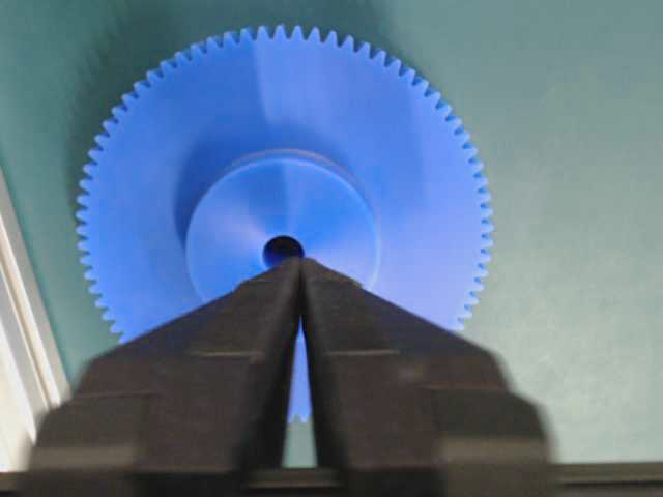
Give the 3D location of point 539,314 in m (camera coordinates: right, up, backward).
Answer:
(0.080, -0.026, -0.242)

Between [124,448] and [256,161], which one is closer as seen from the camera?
[124,448]

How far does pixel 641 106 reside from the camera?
0.217m

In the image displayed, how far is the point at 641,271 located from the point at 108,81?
0.197 m

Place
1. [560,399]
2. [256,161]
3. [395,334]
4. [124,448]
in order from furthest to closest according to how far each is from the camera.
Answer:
1. [560,399]
2. [256,161]
3. [395,334]
4. [124,448]

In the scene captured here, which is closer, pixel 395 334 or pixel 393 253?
pixel 395 334

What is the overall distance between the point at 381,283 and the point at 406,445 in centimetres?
13.6

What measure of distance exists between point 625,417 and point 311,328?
18.7 cm

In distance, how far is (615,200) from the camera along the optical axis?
0.746 ft

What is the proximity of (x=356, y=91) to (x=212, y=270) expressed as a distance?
0.238 feet

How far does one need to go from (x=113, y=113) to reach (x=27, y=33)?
3.8 centimetres

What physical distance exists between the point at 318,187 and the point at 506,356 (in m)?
0.103

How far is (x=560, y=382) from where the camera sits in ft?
0.832

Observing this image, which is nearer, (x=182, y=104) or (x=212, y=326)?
(x=212, y=326)

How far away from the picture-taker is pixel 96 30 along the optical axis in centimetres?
20.8

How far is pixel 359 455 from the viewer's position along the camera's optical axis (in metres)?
0.087

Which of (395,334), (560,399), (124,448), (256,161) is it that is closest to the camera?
(124,448)

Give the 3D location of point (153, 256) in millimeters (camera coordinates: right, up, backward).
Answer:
(-56, -4, -220)

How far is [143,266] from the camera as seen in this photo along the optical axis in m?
0.221

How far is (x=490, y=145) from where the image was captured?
22.0 cm

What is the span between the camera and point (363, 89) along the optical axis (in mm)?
205

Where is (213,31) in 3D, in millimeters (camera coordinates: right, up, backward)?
(-34, 67, -209)

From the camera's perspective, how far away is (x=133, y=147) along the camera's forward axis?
210 mm
